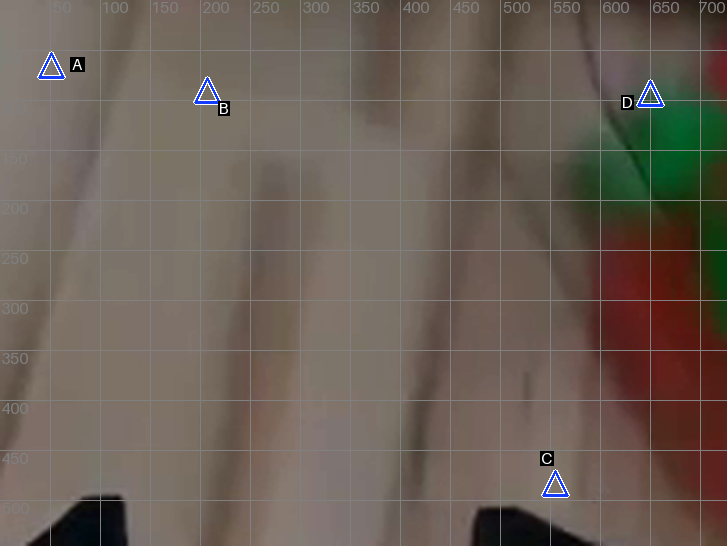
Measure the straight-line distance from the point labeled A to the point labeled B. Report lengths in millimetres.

63 mm.

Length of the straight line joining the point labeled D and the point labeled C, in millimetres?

172 mm.

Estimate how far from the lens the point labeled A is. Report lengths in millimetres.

454 mm.

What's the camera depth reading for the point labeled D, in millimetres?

504 mm.

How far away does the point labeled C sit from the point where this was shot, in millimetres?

441 mm.

